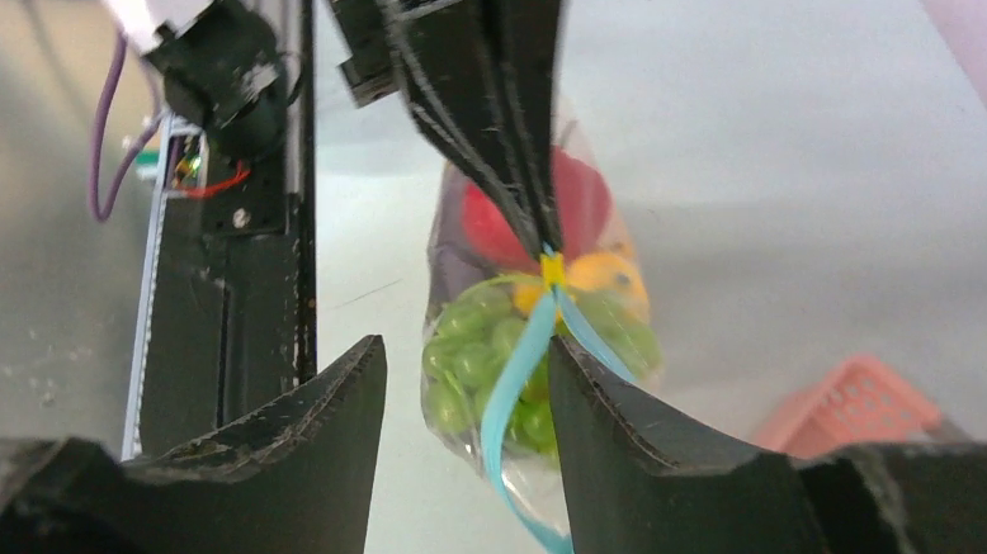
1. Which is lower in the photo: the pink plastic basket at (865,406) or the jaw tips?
the pink plastic basket at (865,406)
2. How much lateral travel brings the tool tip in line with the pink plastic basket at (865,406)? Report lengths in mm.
295 mm to the right
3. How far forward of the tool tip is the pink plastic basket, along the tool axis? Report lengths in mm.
101 mm
